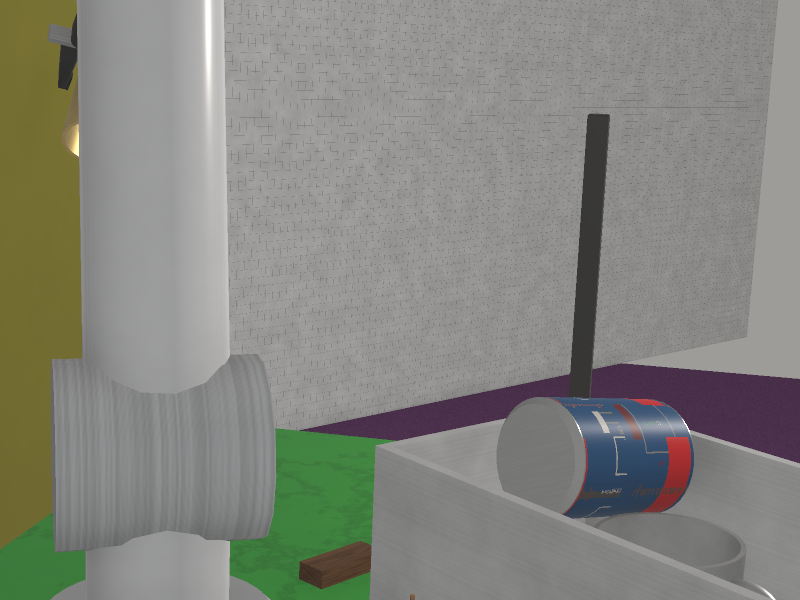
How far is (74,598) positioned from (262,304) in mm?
3359

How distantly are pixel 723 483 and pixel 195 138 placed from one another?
0.404 metres

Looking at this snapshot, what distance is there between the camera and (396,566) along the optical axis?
806mm

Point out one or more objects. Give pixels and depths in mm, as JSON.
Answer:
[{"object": "can", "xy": [596, 455], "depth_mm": 765}]

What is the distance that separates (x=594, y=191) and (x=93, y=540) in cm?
318.8

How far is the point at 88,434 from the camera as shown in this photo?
26.88 inches

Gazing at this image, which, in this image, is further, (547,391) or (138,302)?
(547,391)

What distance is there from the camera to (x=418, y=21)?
4.362 metres

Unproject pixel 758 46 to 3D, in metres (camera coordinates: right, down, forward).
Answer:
(1.569, -1.110, 5.720)

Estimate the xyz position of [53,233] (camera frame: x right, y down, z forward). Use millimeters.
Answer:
(-306, -59, 1154)

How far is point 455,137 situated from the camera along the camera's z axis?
4568mm

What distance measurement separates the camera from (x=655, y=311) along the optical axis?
5.536m

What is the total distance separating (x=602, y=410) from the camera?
792 millimetres

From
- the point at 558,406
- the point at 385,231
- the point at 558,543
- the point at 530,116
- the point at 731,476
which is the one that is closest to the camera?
the point at 558,543

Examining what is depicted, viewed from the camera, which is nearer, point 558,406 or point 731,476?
point 558,406

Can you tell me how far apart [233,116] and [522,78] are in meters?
1.276

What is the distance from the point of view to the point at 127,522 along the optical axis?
696 millimetres

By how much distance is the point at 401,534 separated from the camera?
2.621 ft
